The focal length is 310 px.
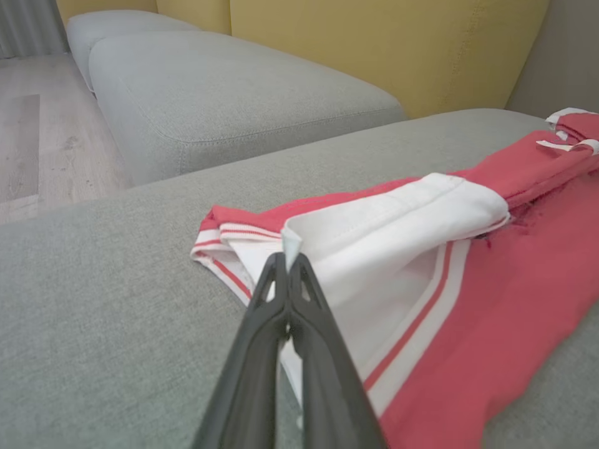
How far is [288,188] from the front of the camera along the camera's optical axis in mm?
275

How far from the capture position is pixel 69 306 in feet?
0.530

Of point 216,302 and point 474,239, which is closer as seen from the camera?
point 216,302

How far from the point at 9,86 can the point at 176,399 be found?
2.470 m

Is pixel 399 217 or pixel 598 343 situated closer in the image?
pixel 399 217

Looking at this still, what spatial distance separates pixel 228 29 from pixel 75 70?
1405mm

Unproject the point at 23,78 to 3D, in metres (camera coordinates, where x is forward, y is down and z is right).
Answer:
(1.861, -0.956, -1.791)

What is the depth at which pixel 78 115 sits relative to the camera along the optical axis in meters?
1.372

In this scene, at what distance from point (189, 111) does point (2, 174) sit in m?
0.914

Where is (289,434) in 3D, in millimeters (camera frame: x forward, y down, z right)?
(119, 86, -4)

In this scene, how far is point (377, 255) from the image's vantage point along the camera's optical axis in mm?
124

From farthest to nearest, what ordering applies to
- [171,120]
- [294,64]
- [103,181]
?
[103,181]
[294,64]
[171,120]

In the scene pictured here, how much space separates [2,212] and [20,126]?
720mm

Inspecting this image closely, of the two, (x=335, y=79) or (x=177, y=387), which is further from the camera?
(x=335, y=79)

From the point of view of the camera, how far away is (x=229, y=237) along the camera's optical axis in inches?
6.44

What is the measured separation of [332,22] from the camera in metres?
0.864

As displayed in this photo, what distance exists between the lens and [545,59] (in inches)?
28.71

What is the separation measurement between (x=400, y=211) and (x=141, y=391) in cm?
14.2

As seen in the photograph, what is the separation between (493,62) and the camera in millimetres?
681

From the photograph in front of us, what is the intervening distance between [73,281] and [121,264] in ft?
0.095

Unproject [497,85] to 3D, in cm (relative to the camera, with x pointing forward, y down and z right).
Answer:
(74.1, -33.0, 46.9)

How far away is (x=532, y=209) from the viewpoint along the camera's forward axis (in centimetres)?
24.0

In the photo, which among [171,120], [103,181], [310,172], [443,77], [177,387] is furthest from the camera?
[103,181]
